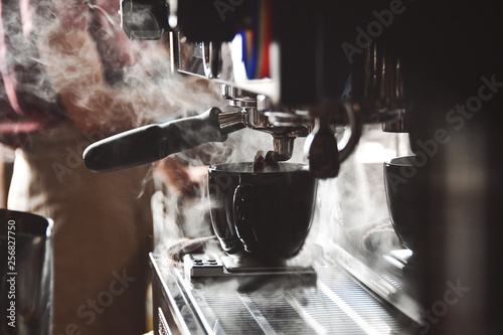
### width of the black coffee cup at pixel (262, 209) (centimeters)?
about 8.7 centimeters

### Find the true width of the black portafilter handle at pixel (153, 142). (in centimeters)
about 3.0 centimeters

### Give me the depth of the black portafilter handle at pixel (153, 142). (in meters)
about 0.809 meters

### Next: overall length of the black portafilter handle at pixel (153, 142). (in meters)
about 0.120 meters

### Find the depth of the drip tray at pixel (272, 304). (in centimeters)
about 75.4 centimeters

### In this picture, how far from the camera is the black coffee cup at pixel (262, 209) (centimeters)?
about 78.5 centimeters

